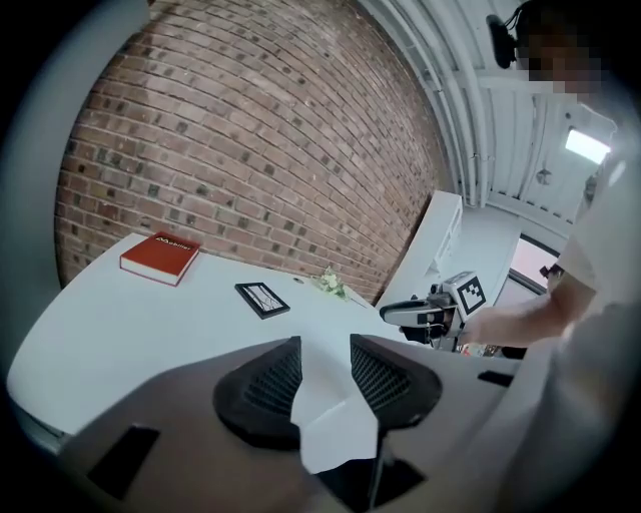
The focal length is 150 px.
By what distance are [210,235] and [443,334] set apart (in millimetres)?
755

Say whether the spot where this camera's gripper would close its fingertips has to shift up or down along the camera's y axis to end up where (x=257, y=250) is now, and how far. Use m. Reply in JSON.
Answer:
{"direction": "up", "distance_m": 0.084}

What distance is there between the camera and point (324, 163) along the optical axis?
64.3 centimetres

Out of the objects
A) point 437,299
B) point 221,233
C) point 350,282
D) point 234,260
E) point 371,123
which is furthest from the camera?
point 350,282

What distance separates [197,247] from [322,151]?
654 millimetres

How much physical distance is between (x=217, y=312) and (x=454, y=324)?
1.601ft

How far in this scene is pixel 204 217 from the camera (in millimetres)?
475

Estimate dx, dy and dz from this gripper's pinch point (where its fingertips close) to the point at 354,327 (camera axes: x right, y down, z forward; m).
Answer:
(0.119, 0.227, 0.462)

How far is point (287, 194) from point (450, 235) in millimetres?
1522

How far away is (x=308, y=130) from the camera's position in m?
0.539

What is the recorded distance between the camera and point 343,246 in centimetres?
93.1

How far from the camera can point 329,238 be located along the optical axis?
844 mm

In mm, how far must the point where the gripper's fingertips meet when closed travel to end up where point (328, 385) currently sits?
278

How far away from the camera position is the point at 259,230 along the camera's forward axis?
61.9 cm

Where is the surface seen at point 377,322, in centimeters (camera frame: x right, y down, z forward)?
(28.0, 33.2, 72.0)

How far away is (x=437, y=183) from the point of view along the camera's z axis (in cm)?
133.5

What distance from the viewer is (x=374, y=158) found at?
77.8 centimetres

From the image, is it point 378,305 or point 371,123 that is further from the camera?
point 378,305

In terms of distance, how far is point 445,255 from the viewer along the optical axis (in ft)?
4.811

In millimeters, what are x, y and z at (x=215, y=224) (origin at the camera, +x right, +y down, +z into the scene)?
(-414, -128, 509)

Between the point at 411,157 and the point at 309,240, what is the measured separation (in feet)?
3.378

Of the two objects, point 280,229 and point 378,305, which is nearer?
point 280,229

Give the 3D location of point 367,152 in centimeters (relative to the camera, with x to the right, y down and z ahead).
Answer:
(25.1, -59.4, 73.6)

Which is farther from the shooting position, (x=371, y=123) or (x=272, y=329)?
(x=371, y=123)

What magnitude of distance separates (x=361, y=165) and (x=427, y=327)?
2.713ft

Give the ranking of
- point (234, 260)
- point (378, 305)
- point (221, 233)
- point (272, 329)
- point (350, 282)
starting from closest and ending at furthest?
point (272, 329)
point (221, 233)
point (234, 260)
point (350, 282)
point (378, 305)

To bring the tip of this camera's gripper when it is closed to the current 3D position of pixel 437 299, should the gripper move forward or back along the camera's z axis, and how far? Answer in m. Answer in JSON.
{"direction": "forward", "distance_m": 0.133}
